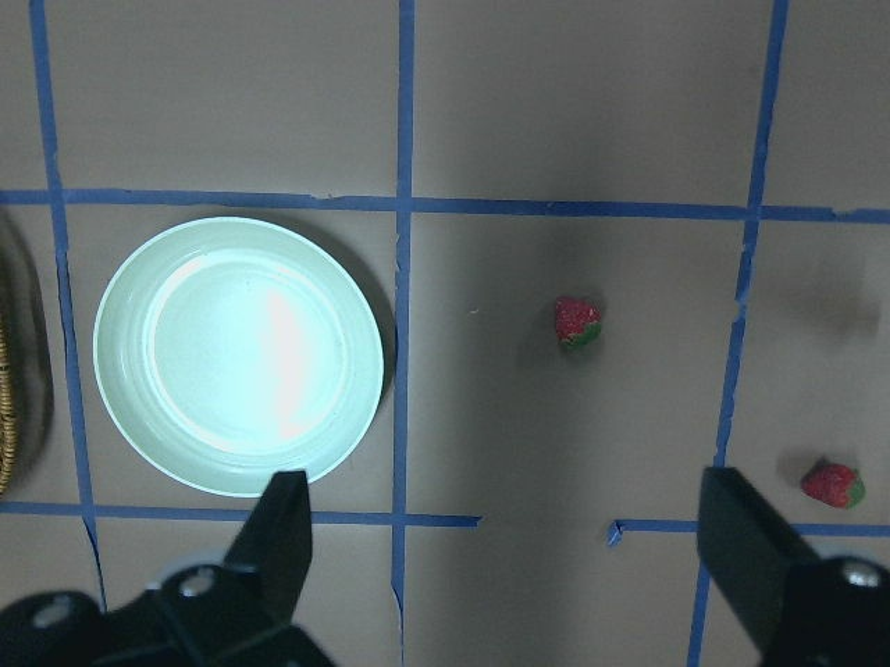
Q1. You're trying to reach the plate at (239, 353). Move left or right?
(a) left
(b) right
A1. (a)

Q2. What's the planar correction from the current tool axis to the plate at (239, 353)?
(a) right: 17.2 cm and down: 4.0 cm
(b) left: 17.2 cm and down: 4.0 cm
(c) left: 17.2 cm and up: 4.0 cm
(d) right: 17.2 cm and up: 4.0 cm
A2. (b)

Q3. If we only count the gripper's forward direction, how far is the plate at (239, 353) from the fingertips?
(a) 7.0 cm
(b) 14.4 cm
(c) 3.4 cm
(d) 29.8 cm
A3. (d)

